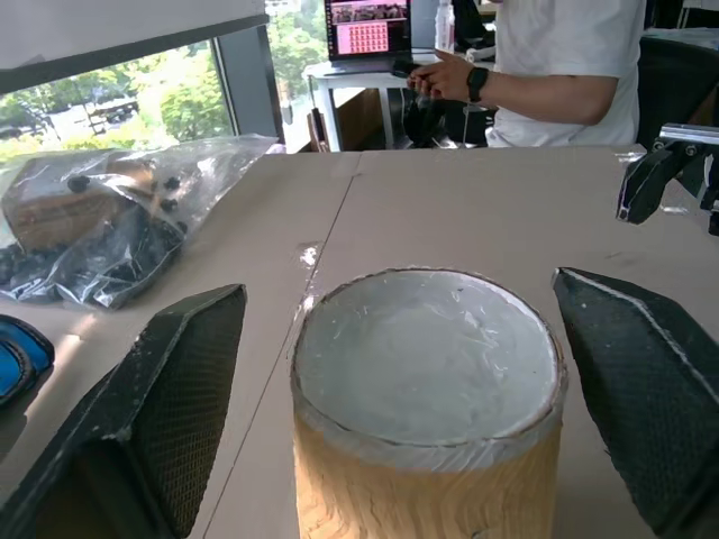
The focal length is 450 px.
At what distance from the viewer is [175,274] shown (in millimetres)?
418

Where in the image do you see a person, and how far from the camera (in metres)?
[562,55], 0.797 metres

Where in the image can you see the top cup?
[427, 393]

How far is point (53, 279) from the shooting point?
38.0 cm

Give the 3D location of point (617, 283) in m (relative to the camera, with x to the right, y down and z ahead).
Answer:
(0.049, 0.002, 0.083)

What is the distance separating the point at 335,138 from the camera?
1.006m

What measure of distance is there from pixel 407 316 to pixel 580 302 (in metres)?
0.036

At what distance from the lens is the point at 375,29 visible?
40.03 inches

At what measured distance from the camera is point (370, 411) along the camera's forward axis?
8.1cm

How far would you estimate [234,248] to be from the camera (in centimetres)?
45.0

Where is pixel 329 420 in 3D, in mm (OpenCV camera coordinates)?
(-5, 27, 80)

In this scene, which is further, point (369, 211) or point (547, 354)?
point (369, 211)

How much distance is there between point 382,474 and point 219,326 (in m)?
0.040

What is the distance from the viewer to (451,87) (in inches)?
33.92

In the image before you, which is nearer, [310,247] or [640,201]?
[640,201]

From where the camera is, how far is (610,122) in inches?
32.54

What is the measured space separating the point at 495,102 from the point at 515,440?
2.937 feet

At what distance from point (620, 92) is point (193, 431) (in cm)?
96.8

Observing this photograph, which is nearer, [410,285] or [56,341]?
[410,285]
